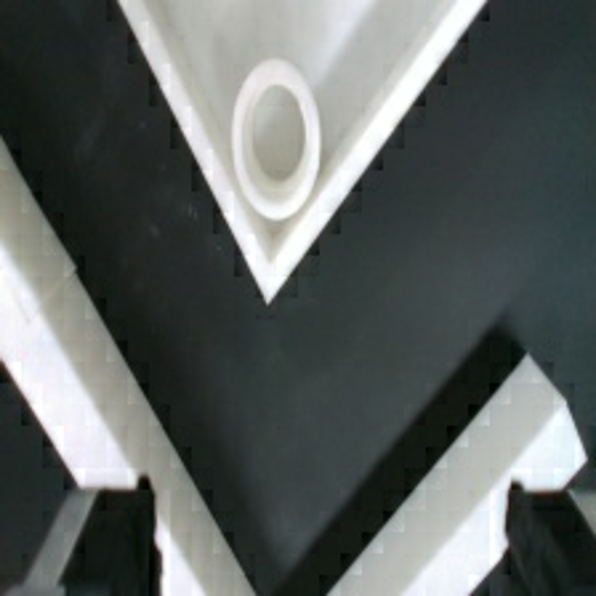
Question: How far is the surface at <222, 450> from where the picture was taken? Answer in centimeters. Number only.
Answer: 20.4

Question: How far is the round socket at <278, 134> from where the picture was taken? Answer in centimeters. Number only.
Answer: 17.8

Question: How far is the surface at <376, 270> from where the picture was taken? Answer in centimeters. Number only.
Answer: 19.2

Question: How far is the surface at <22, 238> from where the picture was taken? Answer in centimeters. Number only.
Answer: 16.6

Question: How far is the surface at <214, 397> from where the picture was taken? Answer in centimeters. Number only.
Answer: 20.0

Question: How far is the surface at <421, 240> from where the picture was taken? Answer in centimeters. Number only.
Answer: 19.1

